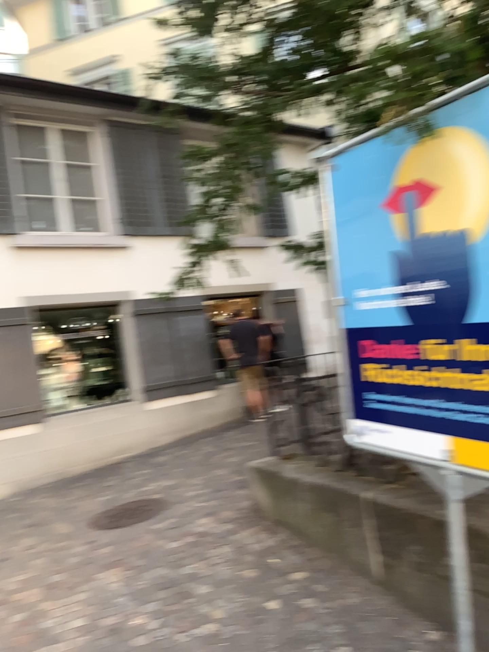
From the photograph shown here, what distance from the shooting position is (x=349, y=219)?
224cm

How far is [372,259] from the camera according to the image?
2.16m

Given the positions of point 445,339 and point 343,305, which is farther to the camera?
point 343,305

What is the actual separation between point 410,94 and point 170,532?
11.9ft

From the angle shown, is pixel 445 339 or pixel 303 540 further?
pixel 303 540

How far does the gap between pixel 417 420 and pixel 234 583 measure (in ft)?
6.40

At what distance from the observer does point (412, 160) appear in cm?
194

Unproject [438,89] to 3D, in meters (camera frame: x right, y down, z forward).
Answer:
(0.61, -0.74, 1.71)

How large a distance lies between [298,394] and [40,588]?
7.27 ft

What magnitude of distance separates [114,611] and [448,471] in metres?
2.29

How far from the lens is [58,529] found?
15.5 feet

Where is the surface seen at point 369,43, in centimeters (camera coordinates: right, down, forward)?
(78, -176, 342)

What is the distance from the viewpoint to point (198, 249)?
3.34 metres

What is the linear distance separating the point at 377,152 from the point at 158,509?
3765 mm

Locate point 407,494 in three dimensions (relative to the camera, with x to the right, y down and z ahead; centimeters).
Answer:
(89, 94, 300)

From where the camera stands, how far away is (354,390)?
2332mm

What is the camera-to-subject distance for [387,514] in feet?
9.87

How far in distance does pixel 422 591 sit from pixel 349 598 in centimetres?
42

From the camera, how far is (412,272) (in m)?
1.99

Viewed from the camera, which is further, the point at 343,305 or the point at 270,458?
the point at 270,458

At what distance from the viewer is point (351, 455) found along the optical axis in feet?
12.4

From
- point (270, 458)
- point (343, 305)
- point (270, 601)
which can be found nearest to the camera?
point (343, 305)

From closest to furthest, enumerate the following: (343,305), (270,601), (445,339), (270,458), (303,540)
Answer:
(445,339) → (343,305) → (270,601) → (303,540) → (270,458)
